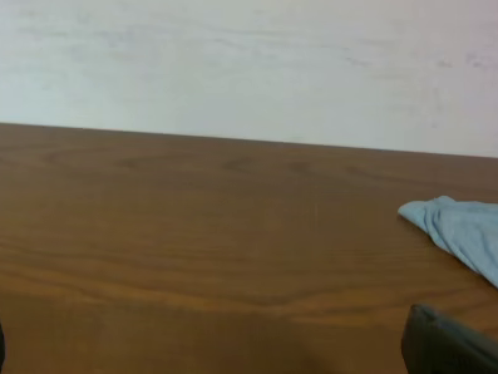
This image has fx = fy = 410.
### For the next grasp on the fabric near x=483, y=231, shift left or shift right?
Right

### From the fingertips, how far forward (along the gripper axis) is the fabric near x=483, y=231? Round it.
26 cm

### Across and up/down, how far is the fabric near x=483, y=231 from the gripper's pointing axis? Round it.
27 cm right, then 12 cm down

